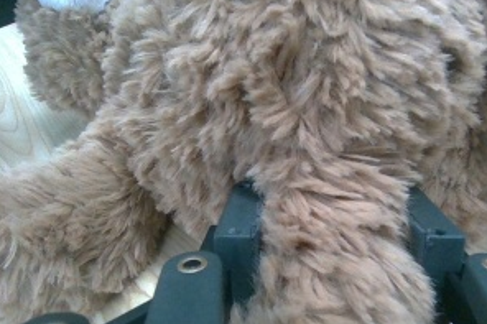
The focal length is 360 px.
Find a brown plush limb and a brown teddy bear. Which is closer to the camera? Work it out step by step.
Brown plush limb: at (58, 222), depth ≈ 10.3 cm
Brown teddy bear: at (333, 94), depth ≈ 7.7 cm
Compare the depths: 7.7 < 10.3
Answer: brown teddy bear
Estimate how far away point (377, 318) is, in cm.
6.4
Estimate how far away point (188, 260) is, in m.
0.071
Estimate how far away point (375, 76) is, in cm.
7.6
